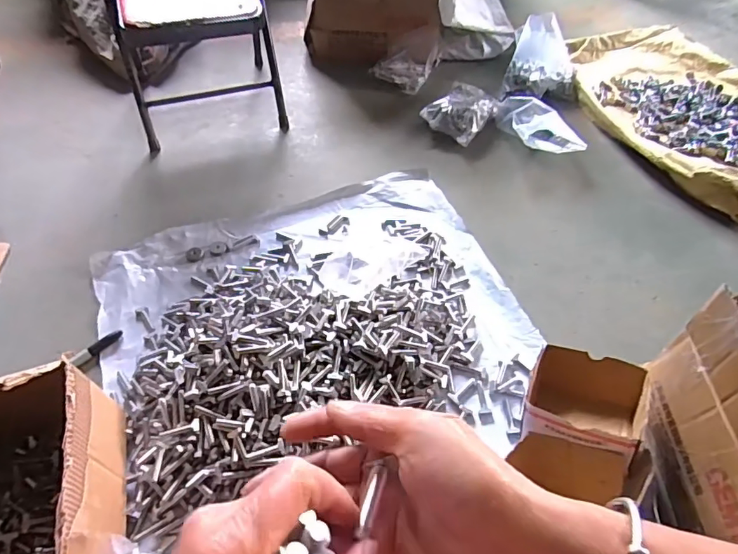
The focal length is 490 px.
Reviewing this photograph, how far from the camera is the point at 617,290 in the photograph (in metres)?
0.930

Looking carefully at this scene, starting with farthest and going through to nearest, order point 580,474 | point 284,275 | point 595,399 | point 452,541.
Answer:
point 284,275 > point 595,399 > point 580,474 > point 452,541

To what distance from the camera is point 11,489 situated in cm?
60.6

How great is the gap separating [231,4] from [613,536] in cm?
109.4

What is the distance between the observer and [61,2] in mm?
1476

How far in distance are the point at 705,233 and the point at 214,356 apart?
0.975 metres

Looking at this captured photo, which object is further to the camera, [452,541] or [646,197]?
[646,197]

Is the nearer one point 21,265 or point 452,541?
point 452,541

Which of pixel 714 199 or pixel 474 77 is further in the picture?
pixel 474 77

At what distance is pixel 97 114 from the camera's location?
119.1 cm

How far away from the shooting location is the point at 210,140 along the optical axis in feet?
3.811

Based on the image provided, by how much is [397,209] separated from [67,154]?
2.501 ft

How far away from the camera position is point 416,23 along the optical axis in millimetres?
1267

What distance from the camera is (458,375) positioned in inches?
31.22

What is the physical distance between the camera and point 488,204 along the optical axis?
104.2 cm

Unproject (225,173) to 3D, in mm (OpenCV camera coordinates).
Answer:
(-323, -232, 1092)

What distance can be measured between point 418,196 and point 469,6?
0.574 m

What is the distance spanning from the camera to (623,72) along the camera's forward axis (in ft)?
4.427

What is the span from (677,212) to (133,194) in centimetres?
116.1

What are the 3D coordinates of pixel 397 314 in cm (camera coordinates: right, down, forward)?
(4.8, 6.3, 80.5)

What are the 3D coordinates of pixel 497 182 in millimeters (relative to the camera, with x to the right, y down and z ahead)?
(288, -212, 1087)

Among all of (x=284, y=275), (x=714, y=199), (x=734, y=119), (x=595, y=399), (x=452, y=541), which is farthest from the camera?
(x=734, y=119)

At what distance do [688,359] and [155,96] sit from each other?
1.317 meters
